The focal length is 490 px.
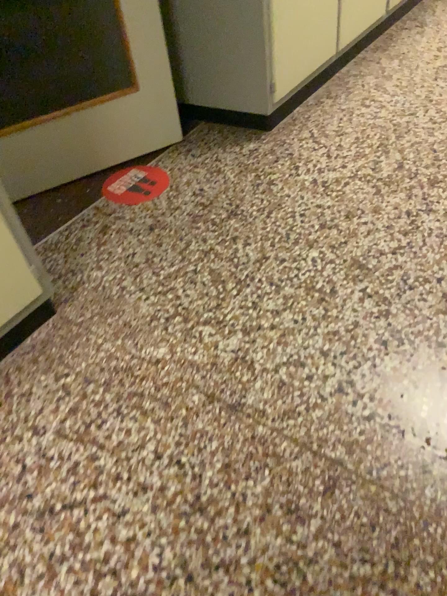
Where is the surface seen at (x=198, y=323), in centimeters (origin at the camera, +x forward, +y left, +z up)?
(156, 8, -10)

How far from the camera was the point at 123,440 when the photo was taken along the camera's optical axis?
1298 mm

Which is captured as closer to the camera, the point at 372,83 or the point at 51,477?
the point at 51,477

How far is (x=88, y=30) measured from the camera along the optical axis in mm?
2391

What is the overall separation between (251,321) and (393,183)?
0.91 m

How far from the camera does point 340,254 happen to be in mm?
1722

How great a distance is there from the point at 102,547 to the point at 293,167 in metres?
1.61

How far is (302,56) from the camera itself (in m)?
2.31

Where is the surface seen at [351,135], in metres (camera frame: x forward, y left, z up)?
(2.28, -0.60, 0.72)

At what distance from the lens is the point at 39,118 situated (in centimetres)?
202

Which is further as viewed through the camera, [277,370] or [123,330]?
[123,330]

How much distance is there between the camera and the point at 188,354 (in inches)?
58.2

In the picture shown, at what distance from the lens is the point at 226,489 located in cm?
118

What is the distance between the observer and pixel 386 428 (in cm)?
125

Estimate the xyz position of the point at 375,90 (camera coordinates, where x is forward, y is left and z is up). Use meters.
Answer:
(2.56, -0.79, 1.05)

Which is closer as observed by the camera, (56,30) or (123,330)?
(123,330)

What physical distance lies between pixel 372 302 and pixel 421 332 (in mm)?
174

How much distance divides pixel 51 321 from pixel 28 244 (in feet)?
0.98

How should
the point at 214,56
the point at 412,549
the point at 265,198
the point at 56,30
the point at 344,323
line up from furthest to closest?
the point at 56,30 → the point at 214,56 → the point at 265,198 → the point at 344,323 → the point at 412,549

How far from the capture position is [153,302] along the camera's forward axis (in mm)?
1646

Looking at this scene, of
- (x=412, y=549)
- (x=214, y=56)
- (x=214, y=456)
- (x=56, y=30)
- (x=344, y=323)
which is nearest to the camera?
(x=412, y=549)

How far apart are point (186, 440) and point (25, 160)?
4.64 ft

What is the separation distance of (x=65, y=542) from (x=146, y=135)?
1.71 m
